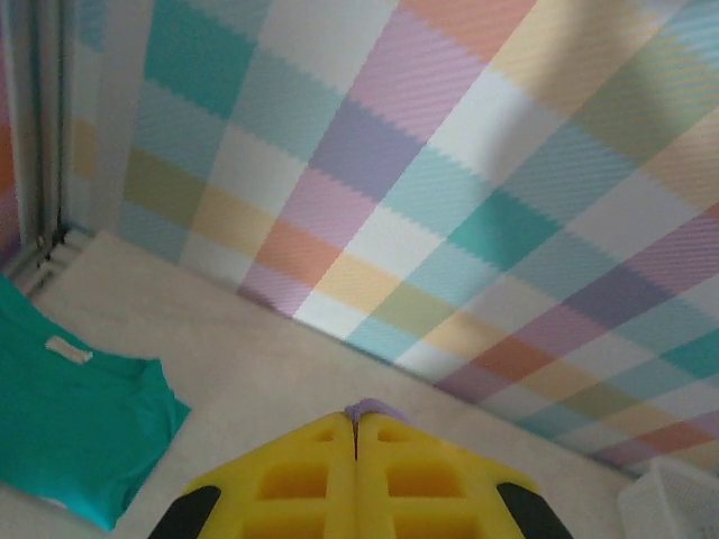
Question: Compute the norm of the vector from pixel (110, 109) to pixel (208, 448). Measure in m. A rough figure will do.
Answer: 0.38 meters

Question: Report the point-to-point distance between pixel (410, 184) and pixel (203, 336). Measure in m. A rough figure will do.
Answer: 0.32 meters

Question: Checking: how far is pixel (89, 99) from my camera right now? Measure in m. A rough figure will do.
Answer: 0.44 meters

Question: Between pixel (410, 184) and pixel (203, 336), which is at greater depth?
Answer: pixel (203, 336)

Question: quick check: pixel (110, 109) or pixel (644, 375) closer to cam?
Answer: pixel (110, 109)

